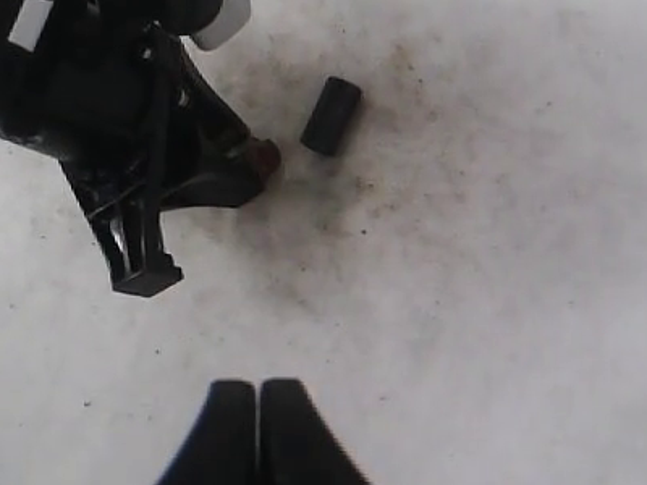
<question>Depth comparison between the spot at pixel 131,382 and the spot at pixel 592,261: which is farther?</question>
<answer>the spot at pixel 131,382</answer>
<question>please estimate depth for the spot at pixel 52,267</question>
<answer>Maybe 0.431 meters.</answer>
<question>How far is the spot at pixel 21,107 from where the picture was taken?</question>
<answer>Approximately 0.258 meters.</answer>
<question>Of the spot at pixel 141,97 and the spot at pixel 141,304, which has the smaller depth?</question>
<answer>It's the spot at pixel 141,97.</answer>
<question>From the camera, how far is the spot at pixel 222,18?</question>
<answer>About 0.264 meters.</answer>
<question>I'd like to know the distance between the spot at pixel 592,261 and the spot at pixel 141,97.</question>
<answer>approx 0.188 meters</answer>
